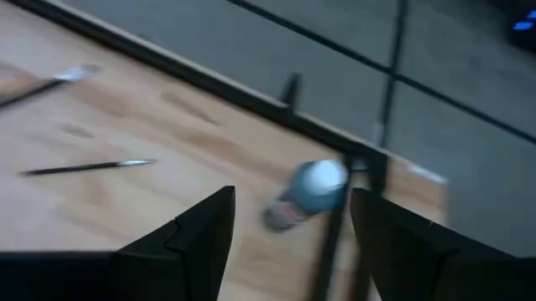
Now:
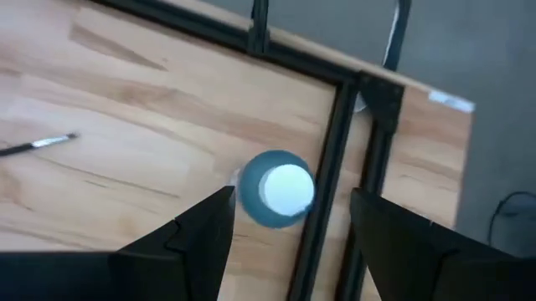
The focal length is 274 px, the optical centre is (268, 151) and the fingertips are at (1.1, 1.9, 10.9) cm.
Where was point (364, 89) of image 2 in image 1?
[364, 157]
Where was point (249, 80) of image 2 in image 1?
[280, 141]
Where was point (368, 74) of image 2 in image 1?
[364, 146]
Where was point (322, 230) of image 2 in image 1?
[330, 260]
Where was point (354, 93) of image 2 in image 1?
[356, 158]
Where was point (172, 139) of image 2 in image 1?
[220, 173]
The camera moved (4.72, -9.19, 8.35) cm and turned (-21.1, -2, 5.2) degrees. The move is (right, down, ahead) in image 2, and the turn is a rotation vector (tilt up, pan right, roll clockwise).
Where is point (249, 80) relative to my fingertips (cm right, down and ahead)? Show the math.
Match in image 1: (280, 141)
Lens distortion: small
With the camera's turn undone = (280, 141) rotated by (21.1, 2, -5.2) degrees = (285, 32)
Shift in y = 32 - 80 = -48 px
Pixels from centre = 32 - 151 = -119 px
Depth = (focal length · move down - pixels from centre · move ahead) / shift = (274 · (-9.19) - (-119) · 8.35) / (-48) = (-2518.06 - (-993.65)) / (-48) = -1524.41 / (-48) = 31.8 cm
Right of the camera = (x - centre x) · depth / focal length = (249 - 268) · 31.8 / 274 = -2.2 cm
Down from the camera = (y - centre y) · depth / focal length = (80 - 151) · 31.8 / 274 = -8.2 cm
Offset = (right, down, depth) - fingertips = (-2.2, -8.2, 31.8) - (1.1, 1.9, 10.9) = (-3.3, -10.1, 20.9) cm
Between the fingers? no
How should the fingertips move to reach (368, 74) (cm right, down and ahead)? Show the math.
Match in image 1: (364, 146)
Lens distortion: small
With the camera's turn undone = (364, 146) rotated by (21.1, 2, -5.2) degrees = (378, 28)
Shift in y = 28 - 74 = -46 px
Pixels from centre = 28 - 151 = -123 px
Depth = (focal length · move down - pixels from centre · move ahead) / shift = (274 · (-9.19) - (-123) · 8.35) / (-46) = (-2518.06 - (-1027.05)) / (-46) = -1491.01 / (-46) = 32.4 cm
Right of the camera = (x - centre x) · depth / focal length = (368 - 268) · 32.4 / 274 = 11.8 cm
Down from the camera = (y - centre y) · depth / focal length = (74 - 151) · 32.4 / 274 = -9.1 cm
Offset = (right, down, depth) - fingertips = (11.8, -9.1, 32.4) - (1.1, 1.9, 10.9) = (10.7, -11.0, 21.5) cm
Between the fingers? no
